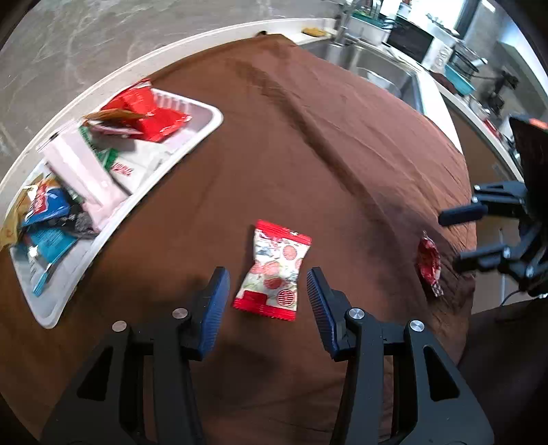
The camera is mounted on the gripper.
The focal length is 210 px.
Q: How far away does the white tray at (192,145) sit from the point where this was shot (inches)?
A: approximately 7.8 in
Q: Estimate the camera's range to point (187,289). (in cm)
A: approximately 15.8 cm
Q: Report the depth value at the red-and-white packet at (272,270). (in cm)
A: approximately 16.8 cm
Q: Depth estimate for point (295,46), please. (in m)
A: approximately 0.441 m
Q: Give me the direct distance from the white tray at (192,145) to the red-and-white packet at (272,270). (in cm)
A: approximately 14.8 cm
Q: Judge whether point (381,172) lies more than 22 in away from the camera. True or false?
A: false
